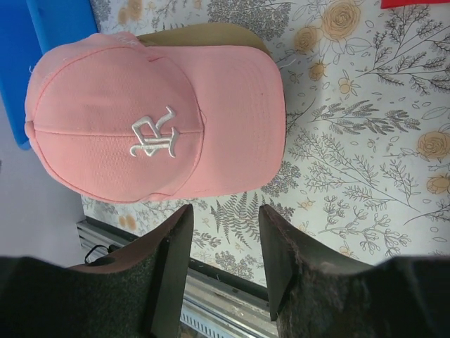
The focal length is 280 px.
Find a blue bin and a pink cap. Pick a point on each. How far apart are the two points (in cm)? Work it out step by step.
Blue bin: at (35, 26), depth ~ 45.9 cm
Pink cap: at (131, 122), depth ~ 22.0 cm
Gap in the image plane ~ 32.1 cm
Depth gap = 45.9 - 22.0 = 23.9 cm
Total distance = sqrt(gap in the image plane**2 + depth gap**2) = sqrt(32.1**2 + 23.9**2) = 40.0 cm
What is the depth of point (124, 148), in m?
0.23
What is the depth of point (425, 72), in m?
0.26
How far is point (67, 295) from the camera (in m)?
0.04
